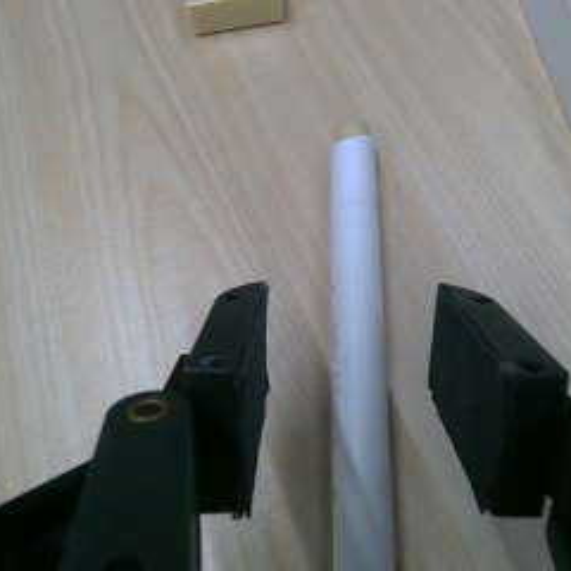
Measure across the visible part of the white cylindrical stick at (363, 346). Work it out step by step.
Real span ≈ 1.1 cm
Opposite edges: (337, 346), (384, 346)
Apparent span = 384 − 337 = 47 px
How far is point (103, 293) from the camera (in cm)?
14.1
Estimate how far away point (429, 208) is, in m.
0.15
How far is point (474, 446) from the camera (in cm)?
7.9
